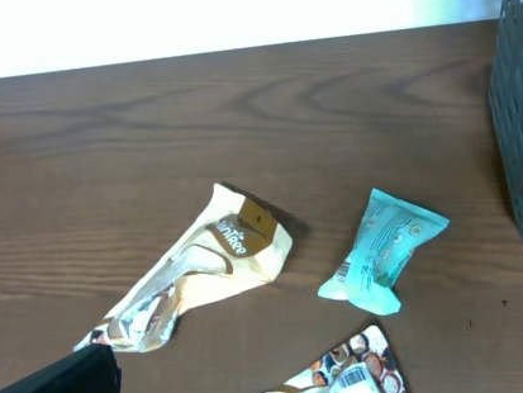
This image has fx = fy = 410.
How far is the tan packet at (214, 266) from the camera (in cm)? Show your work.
Real span: about 17.7 cm
Edge pixels: (140, 352), (263, 210)
Apparent span = sqrt((263 - 140)^2 + (352 - 210)^2) = 188 px
Depth = focal length * real span / apparent span = 410 * 17.7 / 188 = 38.6 cm
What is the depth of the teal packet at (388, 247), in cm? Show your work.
Real span: about 11.6 cm
Edge pixels: (357, 306), (412, 204)
Apparent span = sqrt((412 - 357)^2 + (306 - 204)^2) = 116 px
Depth = focal length * real span / apparent span = 410 * 11.6 / 116 = 41.0 cm
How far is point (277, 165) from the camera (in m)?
0.485
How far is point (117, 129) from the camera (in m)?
0.548
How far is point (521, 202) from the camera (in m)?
0.368
